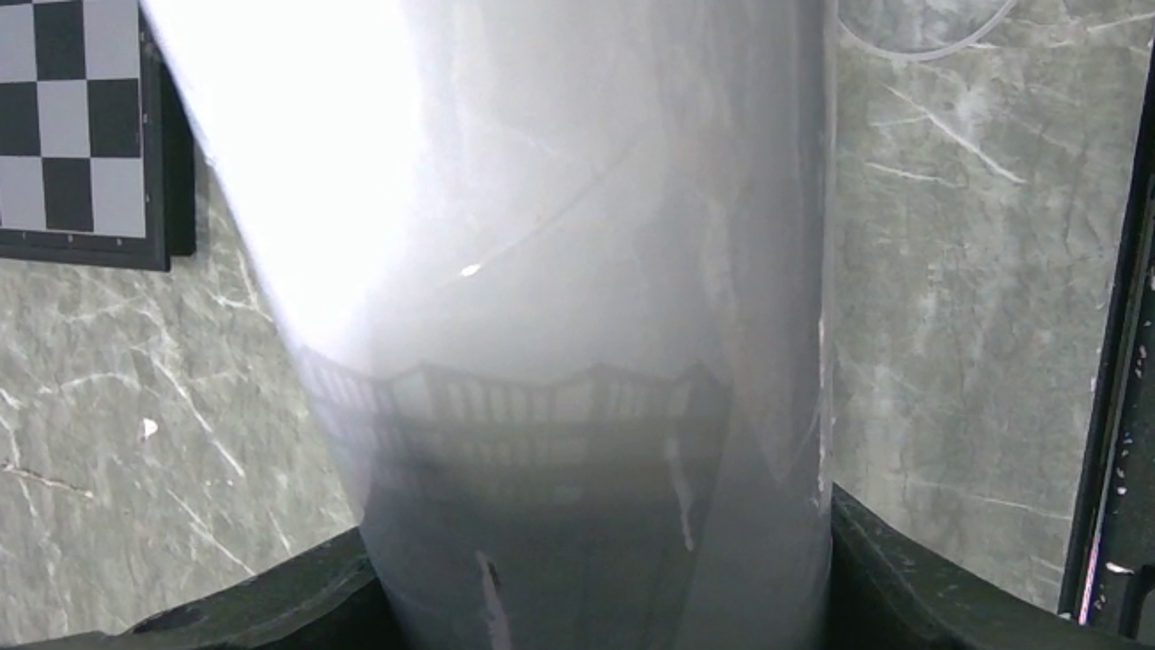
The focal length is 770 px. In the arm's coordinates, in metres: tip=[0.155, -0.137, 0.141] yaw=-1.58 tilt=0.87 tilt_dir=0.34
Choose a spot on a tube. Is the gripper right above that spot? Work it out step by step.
Tube: at (516, 142)
Spot straight below the gripper: (800, 414)
Gap right in the picture ≈ 0.025 m, after correcting for the viewing angle (in raw pixels, the point is left of the landing spot)
Gap up in the picture ≈ 0.045 m
Picture right, in the arm's axes = (cos(yaw), sin(yaw)) = (cos(-1.58), sin(-1.58)) = (-0.009, -1.000)
Picture up, in the arm's axes = (-sin(yaw), cos(yaw)) = (1.000, -0.009)
Move = gap right × picture right + gap up × picture up = 0.025 × (-0.009, -1.000) + 0.045 × (1.000, -0.009) = (0.045, -0.025) m
New position = tip + move = (0.155, -0.137) + (0.045, -0.025) = (0.200, -0.162) m
Distance to move = √(0.045² + (-0.025)²) = 0.051 m
Lined up (within 0.02 m)? 0.051 ≥ 0.02, so no
